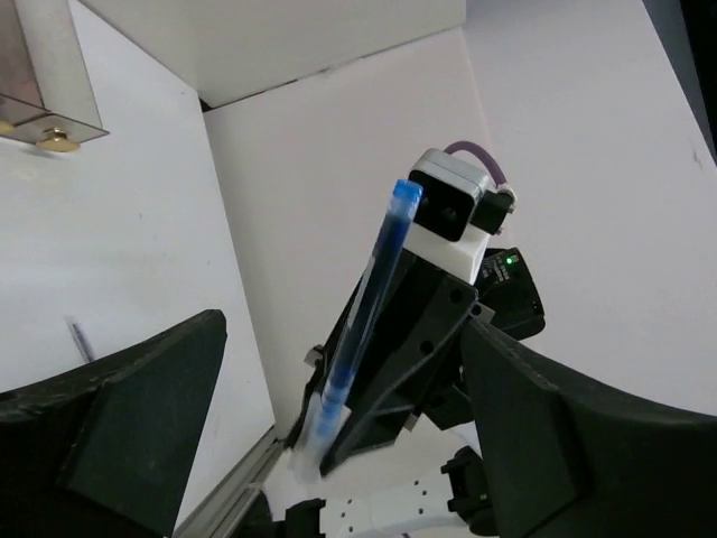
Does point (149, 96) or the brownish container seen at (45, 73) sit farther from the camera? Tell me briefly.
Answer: It's point (149, 96).
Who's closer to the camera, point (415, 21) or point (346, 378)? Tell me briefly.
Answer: Point (346, 378) is closer to the camera.
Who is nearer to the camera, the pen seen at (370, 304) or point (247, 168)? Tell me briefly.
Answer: The pen seen at (370, 304) is nearer the lens.
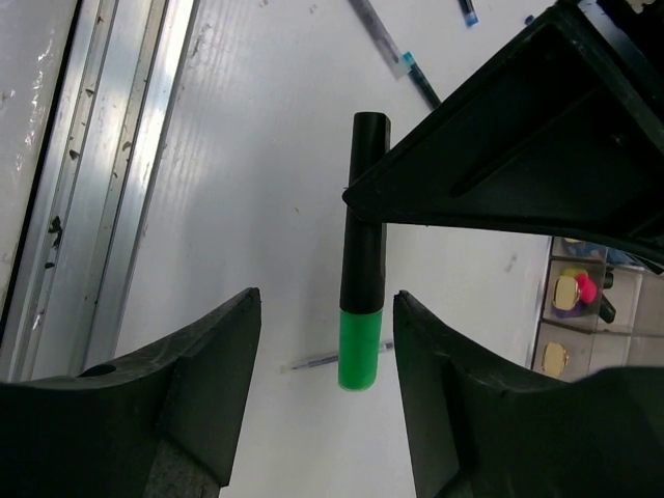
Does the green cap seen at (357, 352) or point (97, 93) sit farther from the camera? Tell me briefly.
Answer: It's point (97, 93).
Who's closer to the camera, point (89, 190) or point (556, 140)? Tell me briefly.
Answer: Point (556, 140) is closer to the camera.
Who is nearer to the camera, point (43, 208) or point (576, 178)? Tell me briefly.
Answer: Point (576, 178) is nearer the lens.
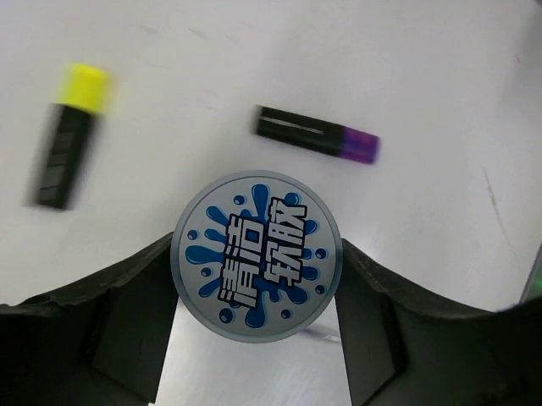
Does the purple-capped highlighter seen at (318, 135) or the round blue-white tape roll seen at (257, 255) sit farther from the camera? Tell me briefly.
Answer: It's the purple-capped highlighter.
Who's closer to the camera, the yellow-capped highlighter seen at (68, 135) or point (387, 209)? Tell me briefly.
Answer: The yellow-capped highlighter seen at (68, 135) is closer to the camera.
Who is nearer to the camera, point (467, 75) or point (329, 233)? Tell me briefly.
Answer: Point (329, 233) is nearer the lens.
